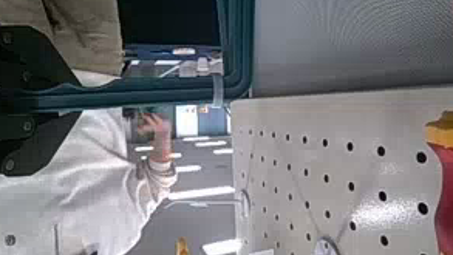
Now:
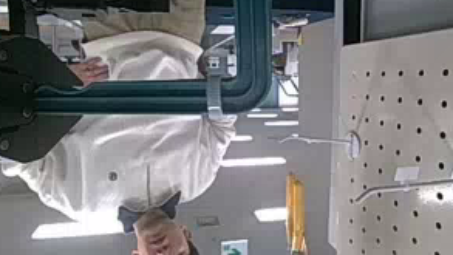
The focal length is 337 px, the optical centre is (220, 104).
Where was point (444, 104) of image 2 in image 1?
[306, 172]
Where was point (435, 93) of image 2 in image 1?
[299, 160]
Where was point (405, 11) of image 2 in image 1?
[280, 69]
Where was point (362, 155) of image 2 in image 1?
[251, 216]
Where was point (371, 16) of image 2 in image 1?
[256, 69]
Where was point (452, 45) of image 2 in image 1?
[307, 112]
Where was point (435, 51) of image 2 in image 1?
[296, 117]
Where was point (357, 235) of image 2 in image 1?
out of view
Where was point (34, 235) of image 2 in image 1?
out of view
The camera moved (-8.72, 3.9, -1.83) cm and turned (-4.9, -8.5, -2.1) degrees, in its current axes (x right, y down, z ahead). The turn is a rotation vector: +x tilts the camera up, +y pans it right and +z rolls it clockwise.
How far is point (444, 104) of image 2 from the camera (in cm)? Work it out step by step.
In image 1: (306, 172)
Lens distortion: small
With the camera's turn undone = (306, 172) rotated by (4.9, 8.5, 2.1) degrees = (358, 149)
Shift in x = 358 − 444 = -86 px
Pixels from centre = 358 − 220 = 138 px
Depth = (focal length × move right − pixels from centre × move ahead) ÷ shift = (337 × (-8.72) − 138 × (-1.83)) ÷ (-86) = (-2938.64 − (-252.54)) ÷ (-86) = -2686.1 ÷ (-86) = 31.2 cm
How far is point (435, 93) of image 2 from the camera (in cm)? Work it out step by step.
In image 1: (299, 160)
Lens distortion: small
With the camera's turn undone = (299, 160) rotated by (4.9, 8.5, 2.1) degrees = (351, 136)
Shift in x = 351 − 435 = -84 px
Pixels from centre = 351 − 220 = 131 px
Depth = (focal length × move right − pixels from centre × move ahead) ÷ shift = (337 × (-8.72) − 131 × (-1.83)) ÷ (-84) = (-2938.64 − (-239.73)) ÷ (-84) = -2698.91 ÷ (-84) = 32.1 cm
